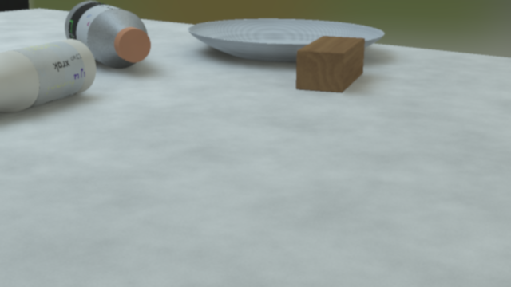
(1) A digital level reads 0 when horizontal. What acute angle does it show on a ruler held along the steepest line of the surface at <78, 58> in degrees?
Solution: 61°.
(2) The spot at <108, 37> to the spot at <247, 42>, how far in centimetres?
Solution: 13.2 cm.
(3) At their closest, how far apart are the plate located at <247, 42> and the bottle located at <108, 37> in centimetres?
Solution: 6.1 cm.
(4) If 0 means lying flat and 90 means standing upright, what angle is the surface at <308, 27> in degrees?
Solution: 34°.
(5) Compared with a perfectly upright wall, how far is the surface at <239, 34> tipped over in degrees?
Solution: 64°.
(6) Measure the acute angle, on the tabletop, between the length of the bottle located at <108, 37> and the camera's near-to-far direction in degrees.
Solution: 28°.
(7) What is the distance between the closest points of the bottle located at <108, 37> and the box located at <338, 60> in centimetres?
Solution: 13.9 cm.
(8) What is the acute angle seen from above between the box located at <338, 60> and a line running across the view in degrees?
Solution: 73°.
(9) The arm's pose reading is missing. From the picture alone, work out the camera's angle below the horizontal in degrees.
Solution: 15°.
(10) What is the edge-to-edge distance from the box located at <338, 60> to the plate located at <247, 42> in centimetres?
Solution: 0.6 cm.
